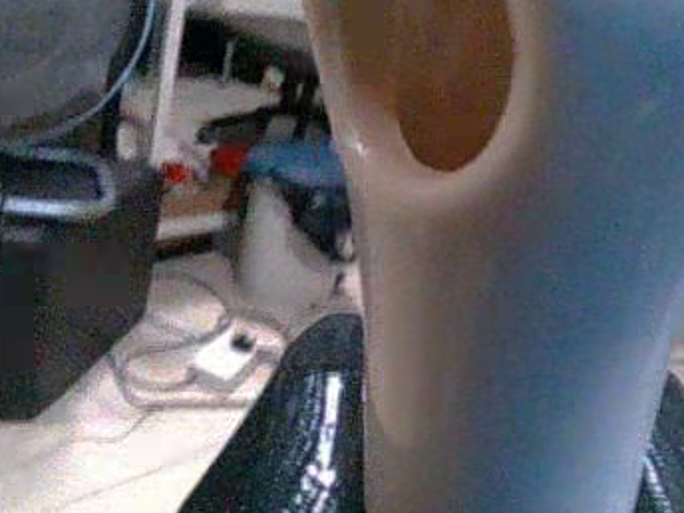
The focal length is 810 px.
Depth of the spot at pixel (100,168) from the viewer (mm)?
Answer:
1122
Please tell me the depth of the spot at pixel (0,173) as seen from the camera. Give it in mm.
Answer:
1036
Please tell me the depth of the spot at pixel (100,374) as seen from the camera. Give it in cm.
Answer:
118.4
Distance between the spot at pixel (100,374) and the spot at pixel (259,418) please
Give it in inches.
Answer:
46.3
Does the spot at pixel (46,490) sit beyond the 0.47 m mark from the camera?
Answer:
yes
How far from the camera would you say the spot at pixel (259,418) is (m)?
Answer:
0.069
